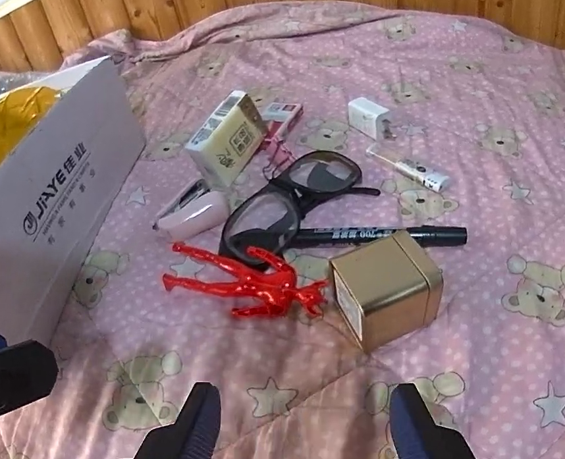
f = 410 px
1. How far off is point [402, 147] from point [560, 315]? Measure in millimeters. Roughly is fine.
216 millimeters
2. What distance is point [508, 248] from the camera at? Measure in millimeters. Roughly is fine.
271 millimeters
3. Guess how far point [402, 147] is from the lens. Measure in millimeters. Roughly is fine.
376 millimeters
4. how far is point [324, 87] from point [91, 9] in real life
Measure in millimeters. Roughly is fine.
496 millimeters
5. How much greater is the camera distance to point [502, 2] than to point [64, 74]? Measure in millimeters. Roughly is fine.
127 millimeters
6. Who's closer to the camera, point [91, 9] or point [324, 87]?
Point [324, 87]
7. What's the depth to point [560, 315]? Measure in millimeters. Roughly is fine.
224 millimeters
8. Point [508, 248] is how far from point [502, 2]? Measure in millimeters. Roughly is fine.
493 millimeters
